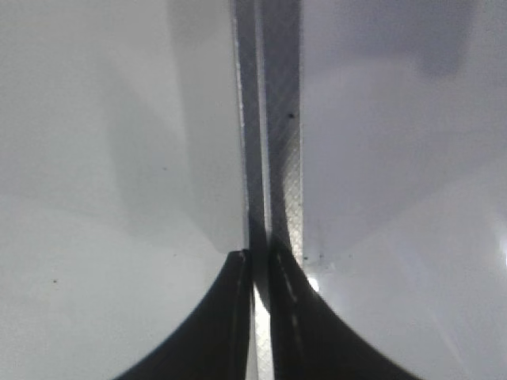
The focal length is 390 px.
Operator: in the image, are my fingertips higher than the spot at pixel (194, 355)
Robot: yes
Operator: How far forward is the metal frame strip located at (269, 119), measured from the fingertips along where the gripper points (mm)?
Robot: ~13 millimetres
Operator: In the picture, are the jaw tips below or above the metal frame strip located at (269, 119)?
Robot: below
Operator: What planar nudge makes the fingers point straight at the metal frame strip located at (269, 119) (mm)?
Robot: 2 millimetres right, 47 millimetres up
